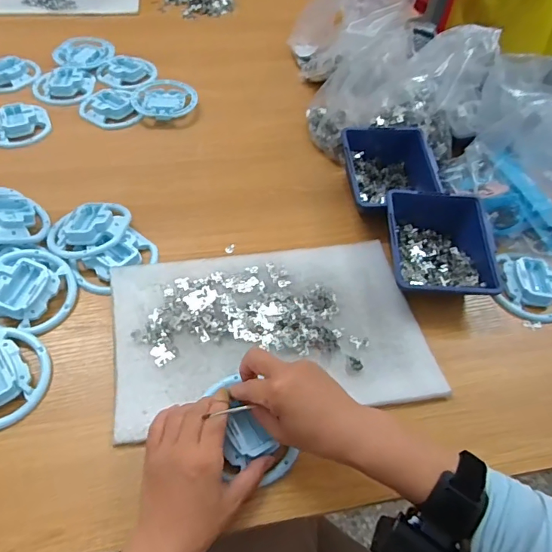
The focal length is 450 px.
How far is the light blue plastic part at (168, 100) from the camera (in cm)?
74.0
